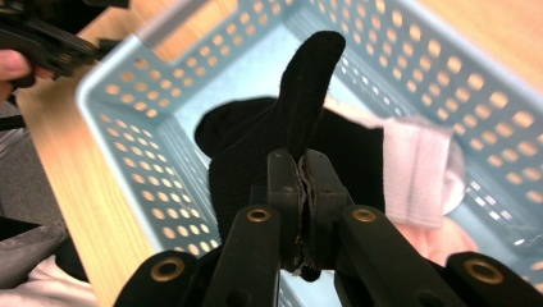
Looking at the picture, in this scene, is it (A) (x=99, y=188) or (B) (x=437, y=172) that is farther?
(A) (x=99, y=188)

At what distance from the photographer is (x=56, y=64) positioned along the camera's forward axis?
0.23 m

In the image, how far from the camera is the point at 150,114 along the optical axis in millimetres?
257

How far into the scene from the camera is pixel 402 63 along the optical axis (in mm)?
200

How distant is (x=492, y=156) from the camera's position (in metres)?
0.18

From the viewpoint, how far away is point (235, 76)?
0.888 ft

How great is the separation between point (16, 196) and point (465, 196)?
1.49m

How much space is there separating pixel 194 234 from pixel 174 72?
0.449ft

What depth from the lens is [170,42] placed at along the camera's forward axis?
307 mm

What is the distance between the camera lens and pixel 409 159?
19.3 cm

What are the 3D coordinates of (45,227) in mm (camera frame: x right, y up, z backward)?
(-350, -115, -428)

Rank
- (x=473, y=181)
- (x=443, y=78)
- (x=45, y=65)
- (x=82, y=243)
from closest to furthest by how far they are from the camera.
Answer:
(x=443, y=78)
(x=473, y=181)
(x=45, y=65)
(x=82, y=243)

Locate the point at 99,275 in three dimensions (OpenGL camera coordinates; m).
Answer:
(-0.161, -0.115, -0.259)

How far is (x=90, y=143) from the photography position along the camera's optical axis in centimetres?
29.6

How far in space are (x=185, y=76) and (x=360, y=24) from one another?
0.501 feet

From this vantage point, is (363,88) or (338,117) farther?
(363,88)

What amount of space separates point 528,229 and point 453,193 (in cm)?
5.2
